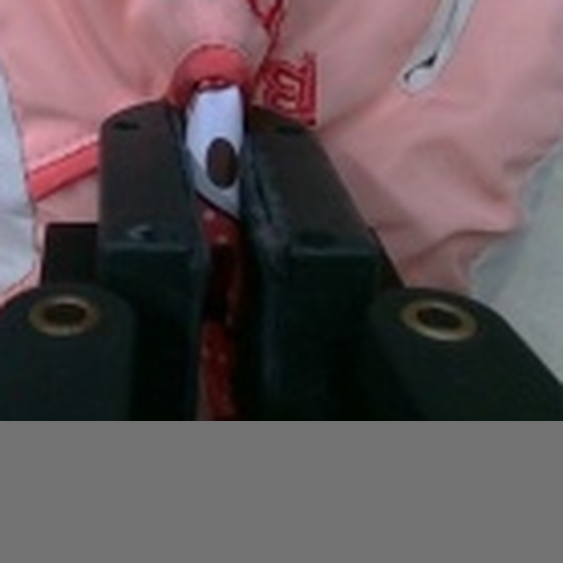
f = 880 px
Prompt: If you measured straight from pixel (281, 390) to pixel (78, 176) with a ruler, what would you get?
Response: 3.8cm

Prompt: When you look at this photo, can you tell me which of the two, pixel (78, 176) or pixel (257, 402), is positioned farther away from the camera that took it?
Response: pixel (78, 176)

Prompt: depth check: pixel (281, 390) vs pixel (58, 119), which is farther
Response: pixel (58, 119)

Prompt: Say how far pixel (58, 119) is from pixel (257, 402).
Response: 4.4cm

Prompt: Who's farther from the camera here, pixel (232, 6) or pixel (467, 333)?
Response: pixel (232, 6)

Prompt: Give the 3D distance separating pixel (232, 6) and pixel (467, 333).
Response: 4.7cm

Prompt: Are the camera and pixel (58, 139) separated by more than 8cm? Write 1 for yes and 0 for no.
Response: 1

